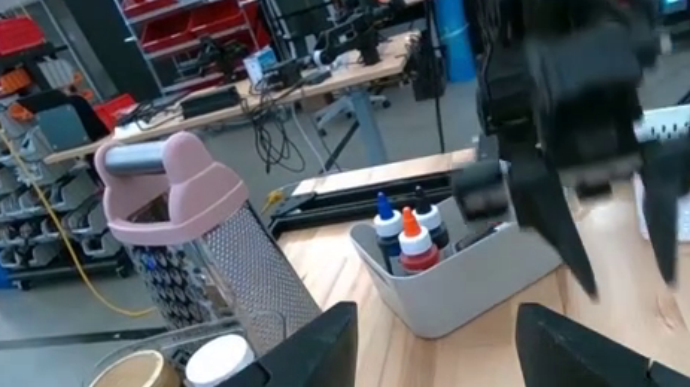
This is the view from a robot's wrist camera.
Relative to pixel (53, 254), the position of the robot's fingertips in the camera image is lower.
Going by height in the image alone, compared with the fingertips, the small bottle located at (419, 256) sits higher.
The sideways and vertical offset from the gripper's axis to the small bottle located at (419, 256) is 9 mm to the right and 99 mm down.
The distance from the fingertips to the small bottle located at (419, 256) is 313 mm.
